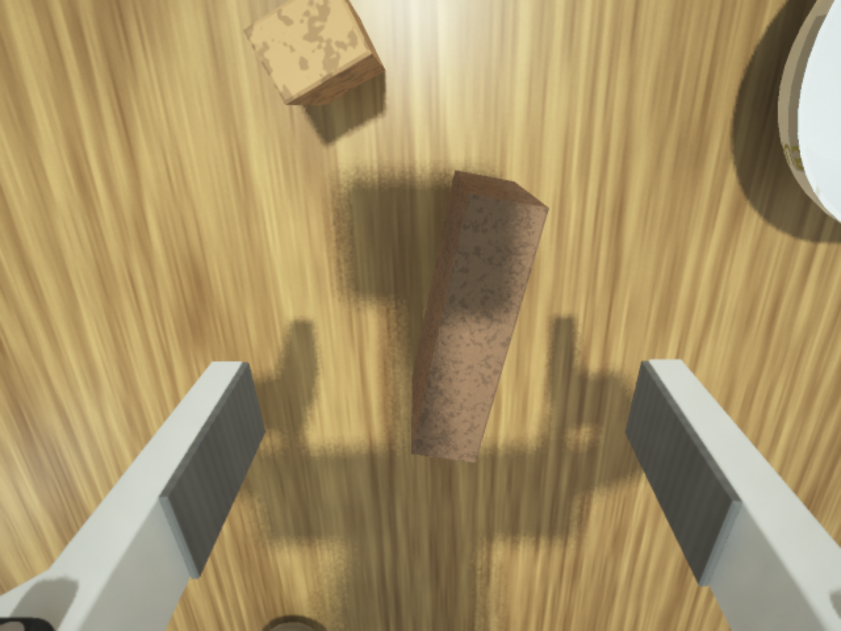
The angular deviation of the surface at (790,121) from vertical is 13°.
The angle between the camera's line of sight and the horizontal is 67°.
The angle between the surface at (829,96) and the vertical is 90°.
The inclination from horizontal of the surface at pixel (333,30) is 0°.
